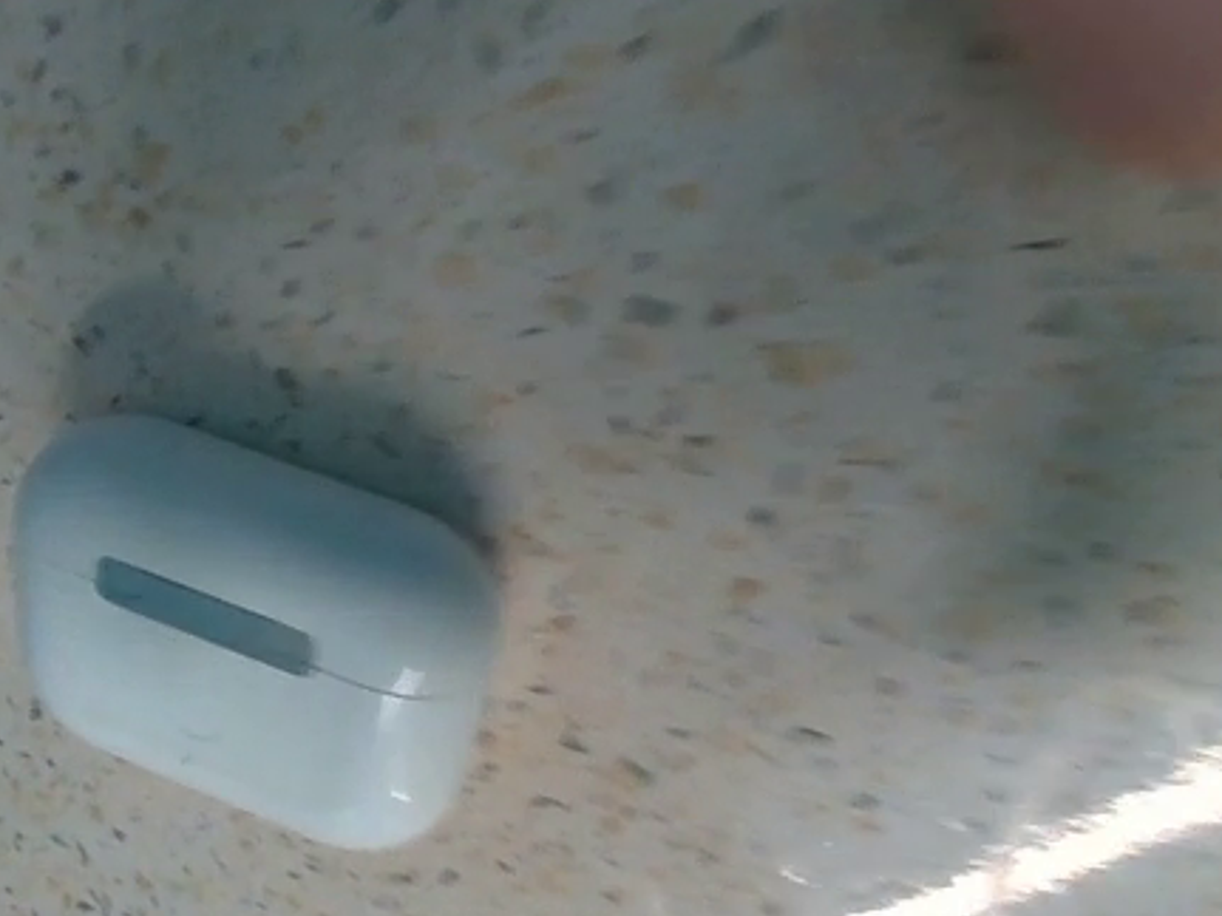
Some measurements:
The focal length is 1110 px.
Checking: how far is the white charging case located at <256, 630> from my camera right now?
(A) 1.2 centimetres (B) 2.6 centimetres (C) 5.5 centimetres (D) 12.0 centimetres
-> D
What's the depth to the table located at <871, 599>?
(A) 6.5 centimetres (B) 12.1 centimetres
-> B
